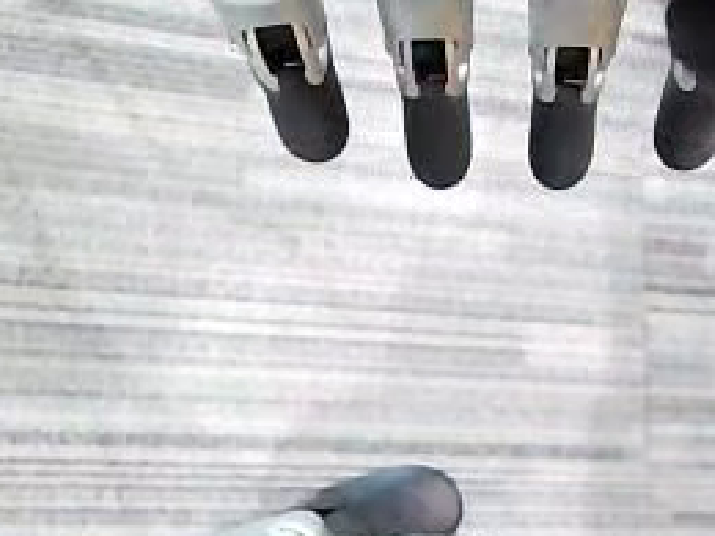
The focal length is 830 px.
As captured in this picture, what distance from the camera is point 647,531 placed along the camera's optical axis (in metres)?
0.62

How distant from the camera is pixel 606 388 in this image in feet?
2.12

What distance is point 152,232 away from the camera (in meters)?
0.65

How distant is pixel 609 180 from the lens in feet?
2.28

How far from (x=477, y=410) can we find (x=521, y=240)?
14.6cm

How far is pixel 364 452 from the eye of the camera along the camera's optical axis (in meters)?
0.62

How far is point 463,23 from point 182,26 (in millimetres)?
569

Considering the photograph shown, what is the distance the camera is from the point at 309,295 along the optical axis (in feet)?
2.13

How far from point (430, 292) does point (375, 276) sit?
0.145 feet

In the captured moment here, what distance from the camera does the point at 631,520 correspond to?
61.8 centimetres

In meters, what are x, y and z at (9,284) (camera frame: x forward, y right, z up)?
(0.640, -0.234, -0.016)

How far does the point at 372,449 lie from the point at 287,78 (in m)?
0.49

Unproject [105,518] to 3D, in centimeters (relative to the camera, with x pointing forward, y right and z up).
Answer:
(60.0, -17.0, -17.4)

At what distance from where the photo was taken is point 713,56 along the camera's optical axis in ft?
0.20

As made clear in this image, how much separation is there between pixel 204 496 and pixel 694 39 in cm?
58.8

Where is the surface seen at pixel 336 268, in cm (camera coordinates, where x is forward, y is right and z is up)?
(65.5, -1.4, -0.1)

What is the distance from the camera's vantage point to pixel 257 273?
65.0 centimetres

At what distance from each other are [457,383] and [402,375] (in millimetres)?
43
